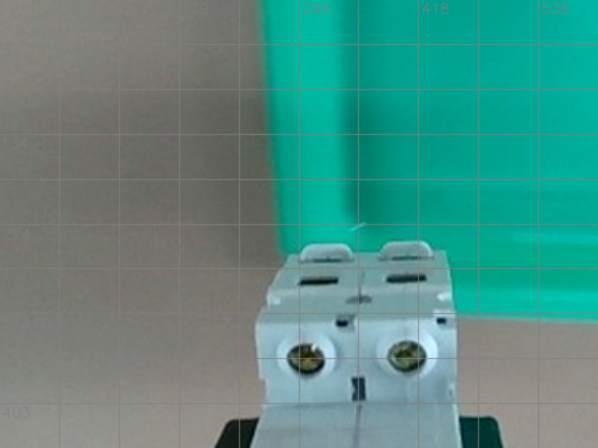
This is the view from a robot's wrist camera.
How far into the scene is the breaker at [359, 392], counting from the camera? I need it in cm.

15.2 cm

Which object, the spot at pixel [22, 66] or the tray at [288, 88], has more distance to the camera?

the spot at pixel [22, 66]

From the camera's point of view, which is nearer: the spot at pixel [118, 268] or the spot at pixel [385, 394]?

the spot at pixel [385, 394]

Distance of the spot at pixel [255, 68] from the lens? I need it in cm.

36.6 cm

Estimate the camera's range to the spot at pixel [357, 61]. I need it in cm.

35.5 cm

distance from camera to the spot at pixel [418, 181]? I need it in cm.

37.7 cm

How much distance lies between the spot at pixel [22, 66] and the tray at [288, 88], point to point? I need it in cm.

12.9 cm

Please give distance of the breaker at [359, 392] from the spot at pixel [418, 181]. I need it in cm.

23.4 cm

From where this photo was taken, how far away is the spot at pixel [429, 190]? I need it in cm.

37.8 cm

